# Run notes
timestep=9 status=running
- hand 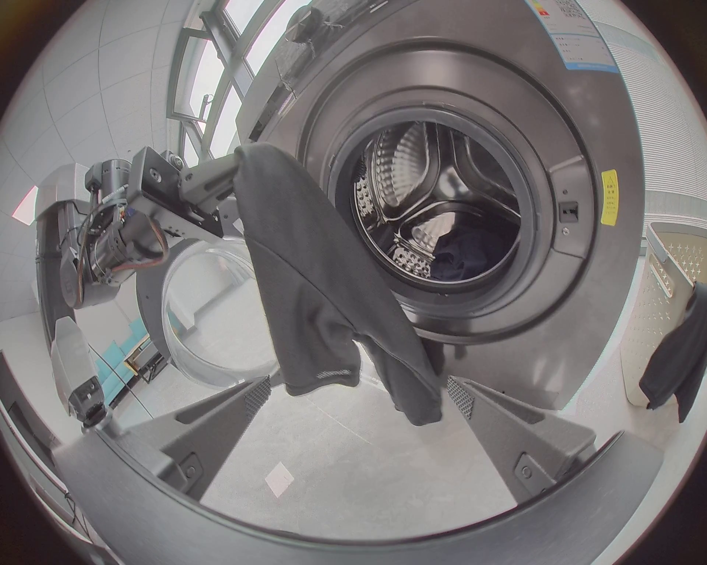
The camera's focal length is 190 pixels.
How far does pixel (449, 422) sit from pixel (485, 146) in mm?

558 mm.

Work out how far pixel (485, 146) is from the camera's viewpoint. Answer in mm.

141 mm.

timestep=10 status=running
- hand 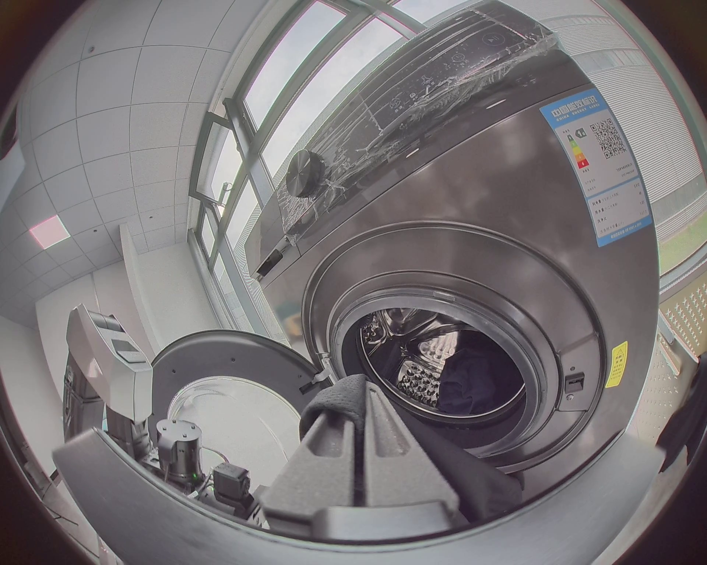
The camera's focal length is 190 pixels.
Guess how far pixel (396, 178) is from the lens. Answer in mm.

157 mm.

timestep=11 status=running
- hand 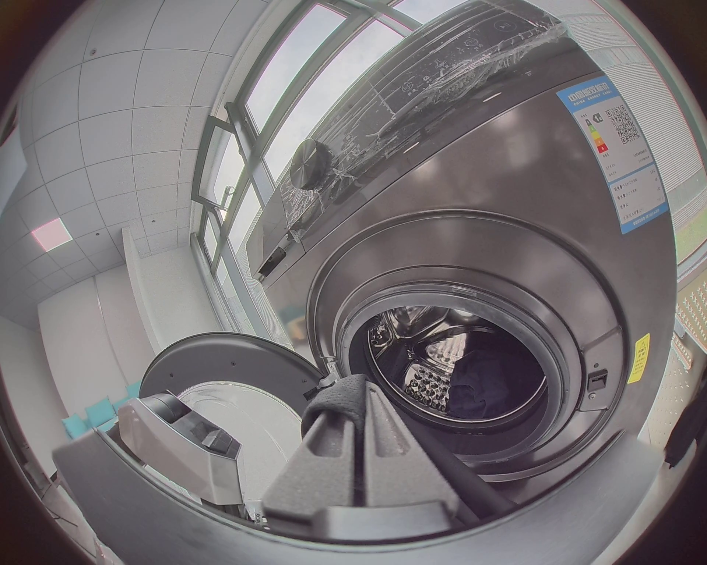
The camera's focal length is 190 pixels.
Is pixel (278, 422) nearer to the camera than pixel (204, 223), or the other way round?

Pixel (278, 422).

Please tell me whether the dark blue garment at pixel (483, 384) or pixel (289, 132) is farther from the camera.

Pixel (289, 132).

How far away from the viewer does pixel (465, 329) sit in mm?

439 mm.

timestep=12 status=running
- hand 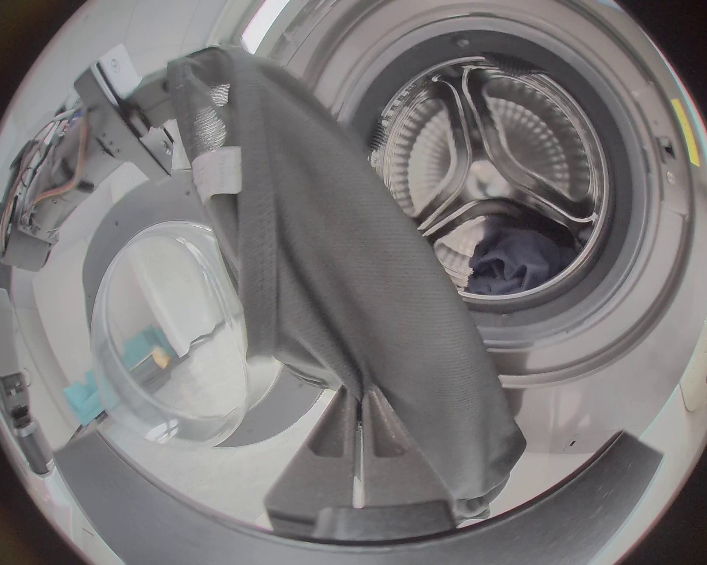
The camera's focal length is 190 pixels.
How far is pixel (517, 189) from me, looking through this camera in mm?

279 mm.

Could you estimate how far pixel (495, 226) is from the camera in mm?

342 mm.

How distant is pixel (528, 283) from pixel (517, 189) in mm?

222 mm.

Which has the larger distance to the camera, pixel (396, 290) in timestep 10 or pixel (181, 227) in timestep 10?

Pixel (181, 227) in timestep 10.

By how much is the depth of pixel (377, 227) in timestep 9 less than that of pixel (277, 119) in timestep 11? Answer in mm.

544 mm.

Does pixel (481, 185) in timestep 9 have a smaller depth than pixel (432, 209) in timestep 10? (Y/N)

N.

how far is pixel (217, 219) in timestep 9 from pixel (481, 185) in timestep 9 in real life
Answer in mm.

513 mm.

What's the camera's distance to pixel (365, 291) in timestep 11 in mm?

235 mm.

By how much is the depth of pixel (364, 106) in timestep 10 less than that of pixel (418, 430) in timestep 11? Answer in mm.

150 mm.

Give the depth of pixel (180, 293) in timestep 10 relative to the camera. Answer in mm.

2786 mm.

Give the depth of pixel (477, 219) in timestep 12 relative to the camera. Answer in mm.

364 mm.

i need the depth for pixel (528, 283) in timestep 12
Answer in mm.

196 mm.

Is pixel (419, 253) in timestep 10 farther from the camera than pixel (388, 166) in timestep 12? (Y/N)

N.

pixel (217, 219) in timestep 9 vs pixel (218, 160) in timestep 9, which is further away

Pixel (217, 219) in timestep 9.

